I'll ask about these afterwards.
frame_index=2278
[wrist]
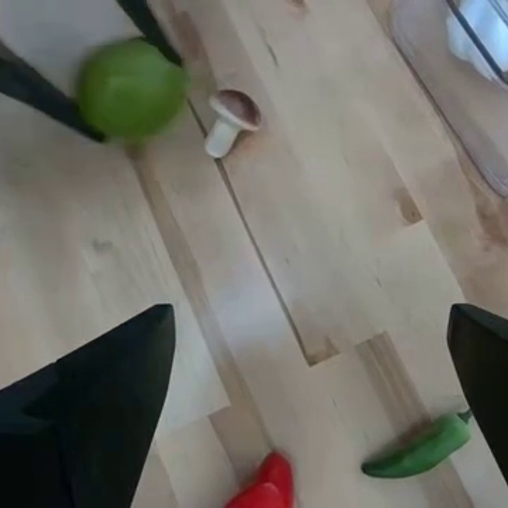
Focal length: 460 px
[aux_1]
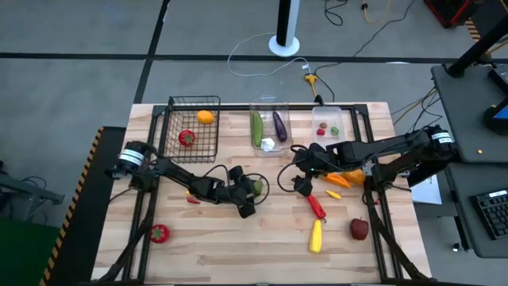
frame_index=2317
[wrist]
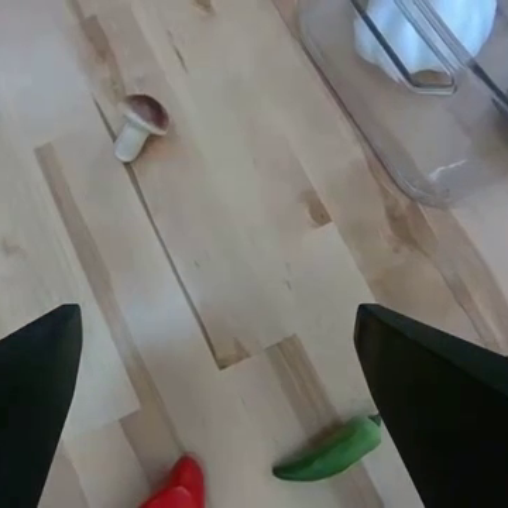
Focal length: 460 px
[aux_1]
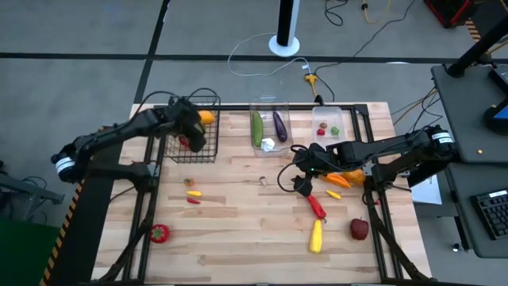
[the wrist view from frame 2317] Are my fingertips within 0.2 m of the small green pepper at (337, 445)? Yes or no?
Yes
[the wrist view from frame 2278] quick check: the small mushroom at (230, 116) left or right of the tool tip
Left
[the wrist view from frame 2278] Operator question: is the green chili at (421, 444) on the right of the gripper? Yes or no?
Yes
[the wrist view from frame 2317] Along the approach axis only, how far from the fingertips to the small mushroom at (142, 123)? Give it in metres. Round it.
0.15 m
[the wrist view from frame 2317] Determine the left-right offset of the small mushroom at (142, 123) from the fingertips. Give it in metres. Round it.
Left 0.03 m
